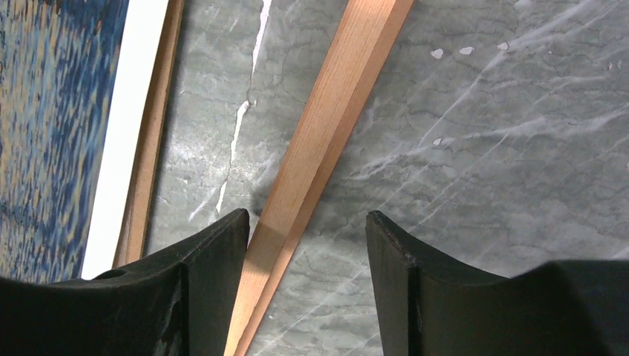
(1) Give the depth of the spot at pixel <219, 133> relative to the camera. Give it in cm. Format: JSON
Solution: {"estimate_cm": 14.6}
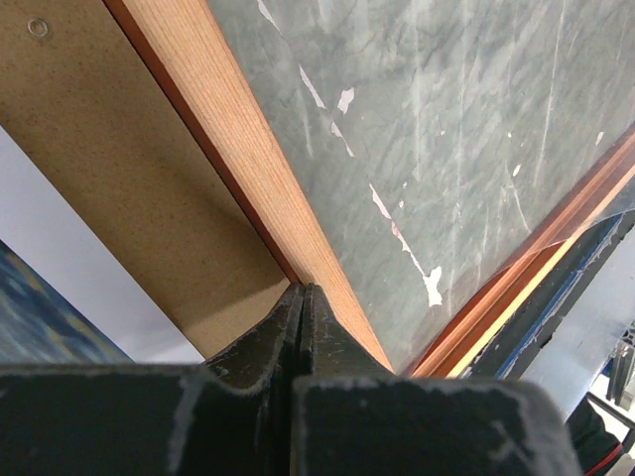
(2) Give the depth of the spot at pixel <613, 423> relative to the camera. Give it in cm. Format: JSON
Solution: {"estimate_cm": 124.9}
